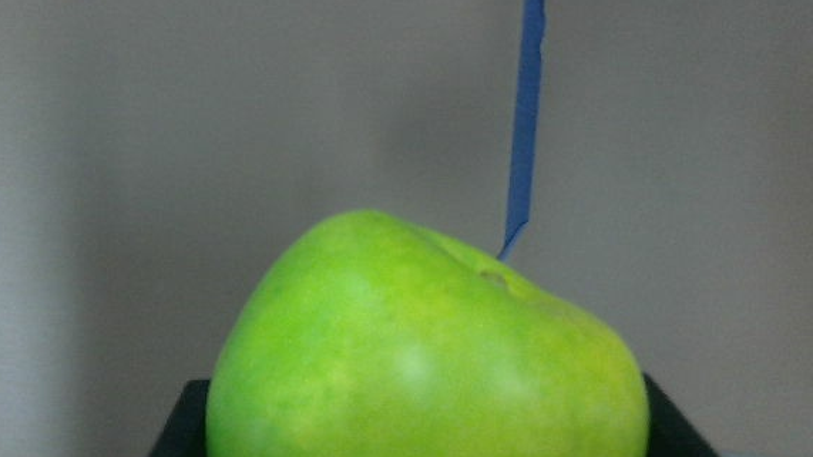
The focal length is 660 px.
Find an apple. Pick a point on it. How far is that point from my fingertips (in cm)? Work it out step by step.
Where the fingertips would meet: at (412, 393), depth ~ 16.0 cm
Apple: at (393, 363), depth ~ 13.3 cm
Forward = object depth - fingertip depth = 13.3 - 16.0 = -2.7 cm
Right of the fingertips ~ -0.6 cm
Down from the fingertips ~ -1.6 cm
Straight-line distance = sqrt(forward**2 + right**2 + down**2) = sqrt((-2.7)**2 + (-0.6)**2 + (-1.6)**2) = 3.2 cm
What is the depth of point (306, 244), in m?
0.162
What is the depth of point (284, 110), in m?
0.267
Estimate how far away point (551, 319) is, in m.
0.154
